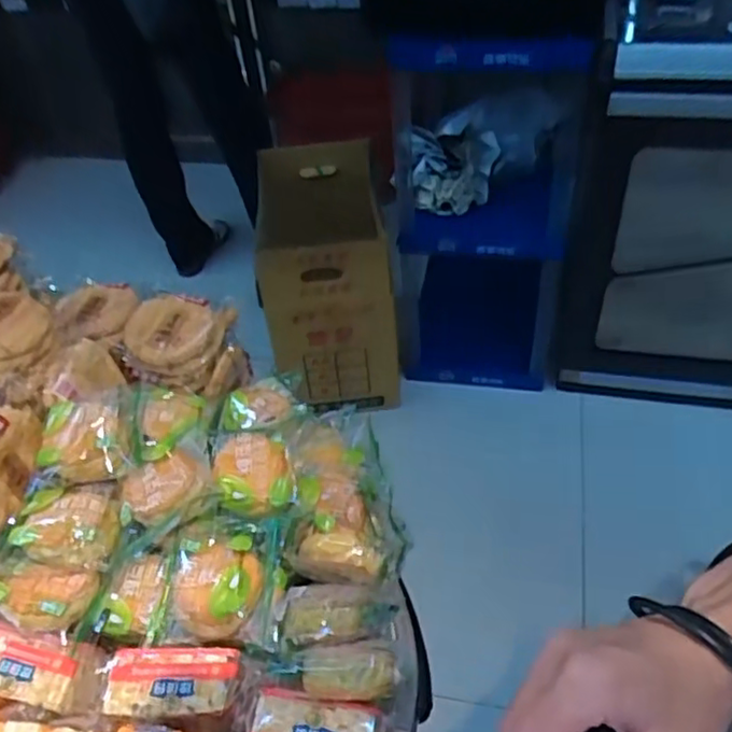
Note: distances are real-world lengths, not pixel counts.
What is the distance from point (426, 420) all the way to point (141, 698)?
1445 mm

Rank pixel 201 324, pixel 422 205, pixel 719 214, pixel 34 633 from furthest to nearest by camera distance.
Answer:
pixel 422 205, pixel 719 214, pixel 201 324, pixel 34 633

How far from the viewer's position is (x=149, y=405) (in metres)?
0.52

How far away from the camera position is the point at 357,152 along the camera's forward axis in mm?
1635

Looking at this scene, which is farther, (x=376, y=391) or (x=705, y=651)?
(x=376, y=391)

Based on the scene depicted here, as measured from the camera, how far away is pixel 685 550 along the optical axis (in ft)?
6.36

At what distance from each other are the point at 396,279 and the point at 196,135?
43.90 inches

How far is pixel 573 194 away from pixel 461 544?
1022 mm

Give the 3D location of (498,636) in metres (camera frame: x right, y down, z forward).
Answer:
(0.371, 0.756, 1.982)

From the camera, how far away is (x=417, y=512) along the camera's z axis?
75.52 inches

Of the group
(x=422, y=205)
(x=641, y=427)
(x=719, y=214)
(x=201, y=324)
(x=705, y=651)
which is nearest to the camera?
(x=705, y=651)

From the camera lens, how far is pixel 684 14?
133.9cm

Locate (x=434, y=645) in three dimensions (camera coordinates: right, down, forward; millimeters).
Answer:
(190, 776, 1970)

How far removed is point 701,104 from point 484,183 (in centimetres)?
51.8

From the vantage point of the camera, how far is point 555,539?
1956 mm

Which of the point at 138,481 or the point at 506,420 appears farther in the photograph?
the point at 506,420

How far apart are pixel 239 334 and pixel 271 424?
2009 mm

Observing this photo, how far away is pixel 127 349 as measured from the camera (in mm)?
572

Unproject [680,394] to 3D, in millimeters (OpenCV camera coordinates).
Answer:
(744, 67, 1676)

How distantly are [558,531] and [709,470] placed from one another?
0.42 metres

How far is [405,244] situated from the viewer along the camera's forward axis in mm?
1576

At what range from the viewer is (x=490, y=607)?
197.7 cm

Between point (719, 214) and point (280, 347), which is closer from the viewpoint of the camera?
point (719, 214)
